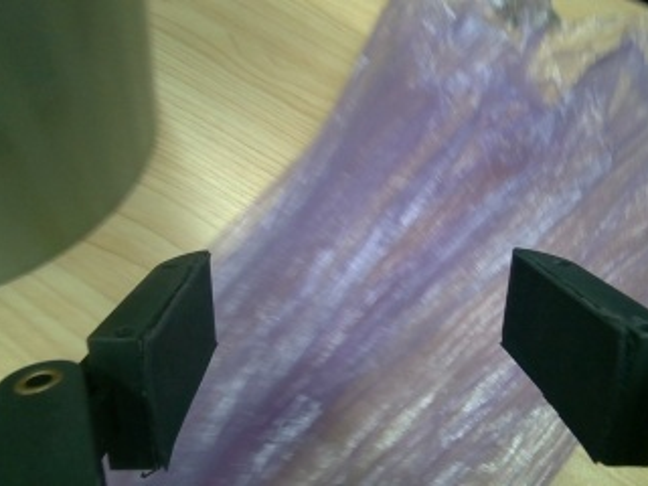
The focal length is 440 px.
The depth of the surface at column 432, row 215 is 19 centimetres.
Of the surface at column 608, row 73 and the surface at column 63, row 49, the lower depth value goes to the surface at column 63, row 49.
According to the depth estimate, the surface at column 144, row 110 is 16 centimetres from the camera.
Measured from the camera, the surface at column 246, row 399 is 14 centimetres away.
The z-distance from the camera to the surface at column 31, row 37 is 10 centimetres.
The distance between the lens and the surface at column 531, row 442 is 14 centimetres.
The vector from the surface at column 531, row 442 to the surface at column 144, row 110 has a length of 18 centimetres.
